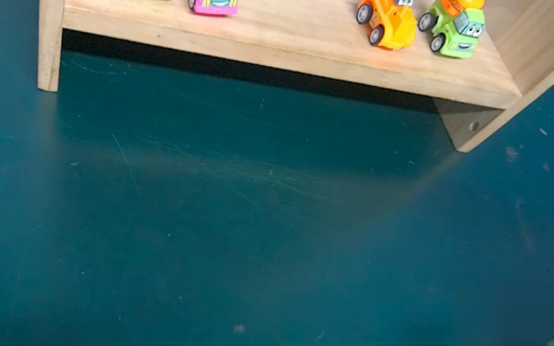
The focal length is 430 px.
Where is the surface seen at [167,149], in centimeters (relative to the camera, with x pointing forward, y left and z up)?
(31.1, 8.0, 1.5)

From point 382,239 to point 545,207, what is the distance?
0.689 feet

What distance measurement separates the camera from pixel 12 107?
0.875ft

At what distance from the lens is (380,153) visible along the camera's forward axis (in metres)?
0.425

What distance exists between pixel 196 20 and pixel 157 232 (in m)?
0.132

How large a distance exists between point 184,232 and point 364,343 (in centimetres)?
13.8

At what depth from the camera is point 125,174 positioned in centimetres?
28.2

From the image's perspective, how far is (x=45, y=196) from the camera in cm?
24.3

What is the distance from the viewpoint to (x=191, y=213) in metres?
0.290

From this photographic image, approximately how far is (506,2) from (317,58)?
206 mm

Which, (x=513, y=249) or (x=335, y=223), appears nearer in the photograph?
(x=335, y=223)

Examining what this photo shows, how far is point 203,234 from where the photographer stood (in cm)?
28.5

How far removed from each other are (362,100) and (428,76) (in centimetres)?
7.6

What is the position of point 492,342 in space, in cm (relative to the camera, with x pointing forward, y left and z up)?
(36.0, -15.3, -12.1)

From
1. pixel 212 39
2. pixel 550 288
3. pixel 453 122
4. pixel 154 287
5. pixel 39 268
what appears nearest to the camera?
pixel 39 268

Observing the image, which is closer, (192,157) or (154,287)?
(154,287)

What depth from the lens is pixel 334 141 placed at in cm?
40.4

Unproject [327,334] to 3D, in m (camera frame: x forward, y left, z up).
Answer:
(0.291, -0.031, -0.100)

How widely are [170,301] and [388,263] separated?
0.584 feet

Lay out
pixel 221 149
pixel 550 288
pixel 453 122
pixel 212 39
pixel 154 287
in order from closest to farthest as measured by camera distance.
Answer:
pixel 154 287 < pixel 212 39 < pixel 221 149 < pixel 550 288 < pixel 453 122

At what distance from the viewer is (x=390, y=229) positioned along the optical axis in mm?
376

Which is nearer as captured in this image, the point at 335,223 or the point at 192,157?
the point at 192,157

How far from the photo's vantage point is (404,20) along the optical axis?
0.371m
